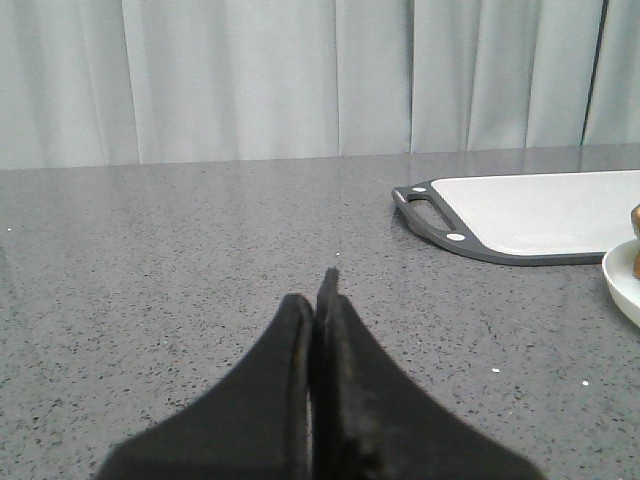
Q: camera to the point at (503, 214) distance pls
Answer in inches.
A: I'd estimate 19.1 inches.
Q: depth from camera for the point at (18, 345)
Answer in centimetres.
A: Close to 31.0 centimetres.
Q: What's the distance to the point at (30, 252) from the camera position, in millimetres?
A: Close to 456 millimetres.
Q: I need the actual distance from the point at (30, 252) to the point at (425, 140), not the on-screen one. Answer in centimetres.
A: About 57.1 centimetres apart.
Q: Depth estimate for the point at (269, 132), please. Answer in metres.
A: It's about 0.774 metres away.
